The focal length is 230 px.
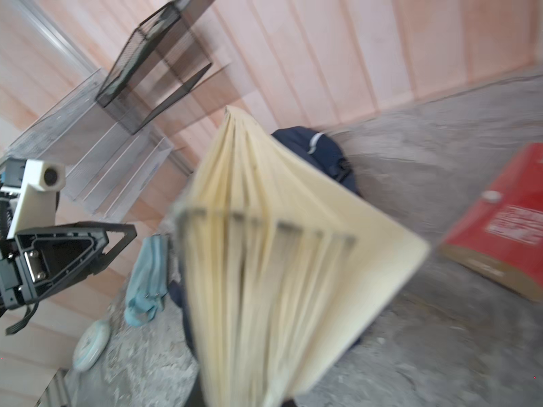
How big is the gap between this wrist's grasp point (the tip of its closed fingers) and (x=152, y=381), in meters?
0.438

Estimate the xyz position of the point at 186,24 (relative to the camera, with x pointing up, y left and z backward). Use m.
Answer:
(0.383, 0.195, -0.486)

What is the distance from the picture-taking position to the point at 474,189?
31.7 centimetres

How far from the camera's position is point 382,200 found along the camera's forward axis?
1.215ft

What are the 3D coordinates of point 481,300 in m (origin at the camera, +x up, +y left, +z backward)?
(-0.086, -0.195, -0.254)

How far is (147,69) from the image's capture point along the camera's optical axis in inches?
24.26

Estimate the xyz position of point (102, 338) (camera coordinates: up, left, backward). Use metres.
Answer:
(-0.318, 0.425, -0.516)

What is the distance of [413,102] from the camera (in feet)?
1.601

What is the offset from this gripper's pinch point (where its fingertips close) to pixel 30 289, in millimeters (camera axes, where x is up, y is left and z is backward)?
(-28, 209, -87)

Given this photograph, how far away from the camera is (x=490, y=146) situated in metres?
0.339

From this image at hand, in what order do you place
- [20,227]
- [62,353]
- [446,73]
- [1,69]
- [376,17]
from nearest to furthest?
[20,227] → [376,17] → [446,73] → [1,69] → [62,353]

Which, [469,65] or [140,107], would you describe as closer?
[469,65]

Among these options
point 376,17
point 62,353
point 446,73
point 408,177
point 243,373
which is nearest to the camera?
point 243,373

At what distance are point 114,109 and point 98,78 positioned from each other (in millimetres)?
88

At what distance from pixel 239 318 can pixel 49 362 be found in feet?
2.944

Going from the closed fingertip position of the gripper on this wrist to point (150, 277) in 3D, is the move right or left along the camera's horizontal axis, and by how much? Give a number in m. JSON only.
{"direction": "left", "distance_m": 0.280}

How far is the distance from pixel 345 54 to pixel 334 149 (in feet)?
0.634

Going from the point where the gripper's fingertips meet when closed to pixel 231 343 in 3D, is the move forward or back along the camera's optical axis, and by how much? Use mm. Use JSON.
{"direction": "back", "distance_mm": 31}

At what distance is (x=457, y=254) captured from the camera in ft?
0.917

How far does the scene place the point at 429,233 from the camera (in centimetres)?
31.2

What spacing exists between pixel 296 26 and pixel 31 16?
2.470 feet

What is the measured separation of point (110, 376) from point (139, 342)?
9.1 centimetres

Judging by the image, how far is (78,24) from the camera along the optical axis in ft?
1.872

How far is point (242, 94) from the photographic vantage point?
23.35 inches

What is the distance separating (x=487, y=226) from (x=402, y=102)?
303 millimetres

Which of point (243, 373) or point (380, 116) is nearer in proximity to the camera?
point (243, 373)

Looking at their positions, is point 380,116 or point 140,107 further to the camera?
point 140,107
